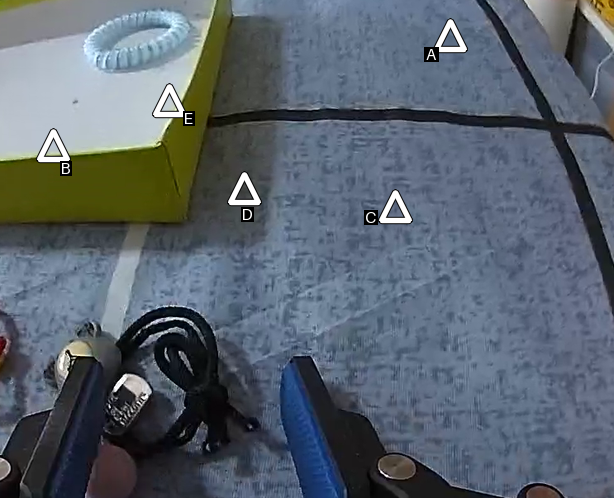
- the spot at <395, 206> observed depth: 16.1 cm
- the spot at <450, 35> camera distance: 22.7 cm
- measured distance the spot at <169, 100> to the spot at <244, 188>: 6.3 cm
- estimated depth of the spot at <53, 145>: 18.5 cm
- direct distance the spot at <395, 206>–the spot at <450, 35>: 11.9 cm
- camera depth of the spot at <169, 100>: 19.9 cm
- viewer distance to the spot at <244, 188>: 16.8 cm
